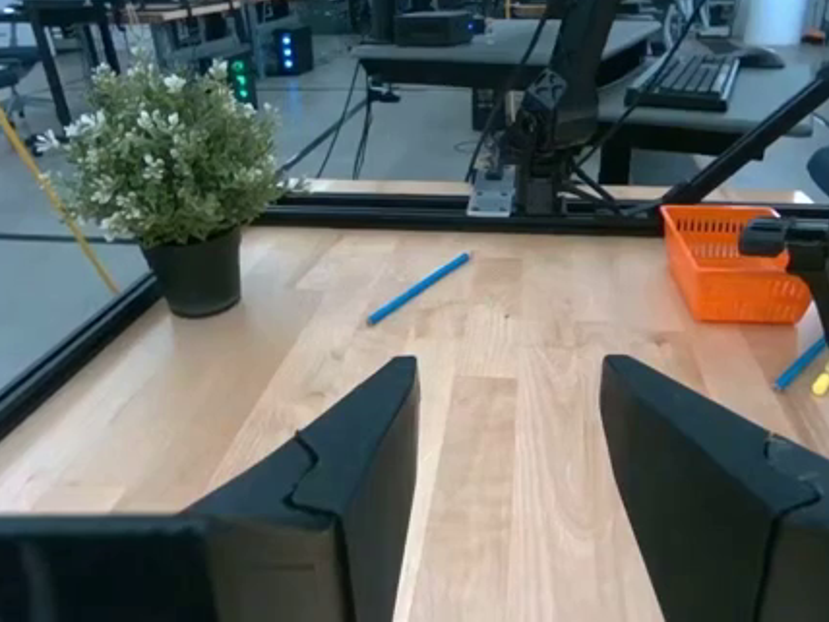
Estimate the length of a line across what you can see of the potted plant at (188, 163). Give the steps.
True size: about 14.0 cm
Opposite edges: (119, 235), (244, 105)
Size in pixels = sqrt((244 - 119)^2 + (235 - 105)^2) = 180 px
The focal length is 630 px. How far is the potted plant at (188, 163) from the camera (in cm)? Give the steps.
Distance from the camera = focal length * true size / size in pixels = 630 * 14.0 / 180 = 49.0 cm
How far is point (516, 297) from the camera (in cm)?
59.3
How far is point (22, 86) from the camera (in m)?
4.066
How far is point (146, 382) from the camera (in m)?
0.481
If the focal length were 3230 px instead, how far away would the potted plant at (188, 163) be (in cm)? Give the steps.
Distance from the camera = focal length * true size / size in pixels = 3230 * 14.0 / 180 = 251.2 cm
